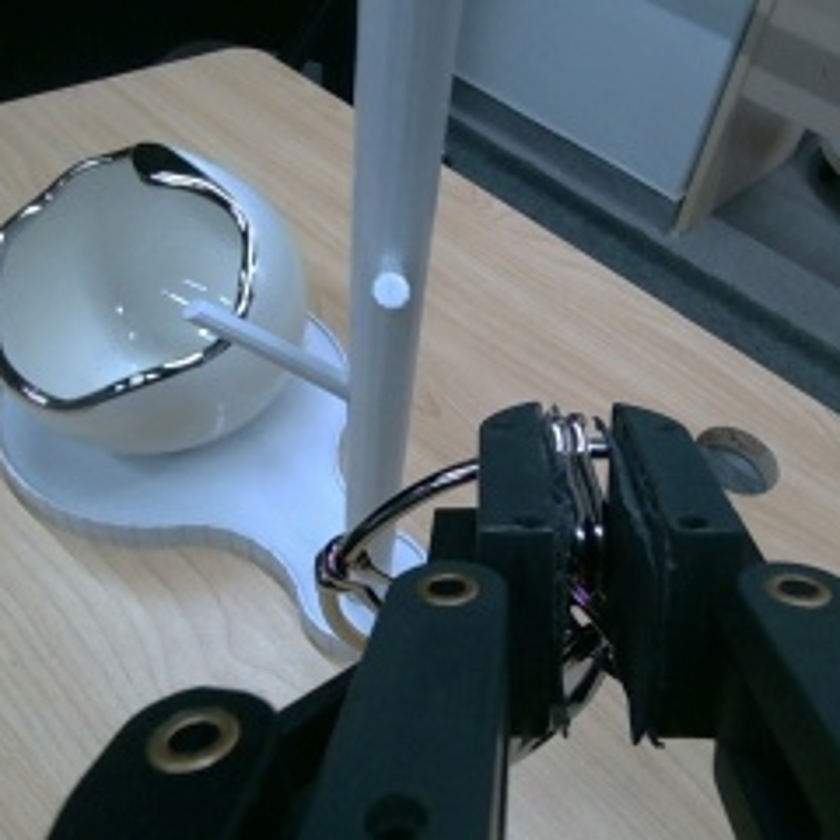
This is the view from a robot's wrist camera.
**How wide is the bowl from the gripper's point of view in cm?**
12.6cm.

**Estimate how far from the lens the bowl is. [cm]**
36.1cm.

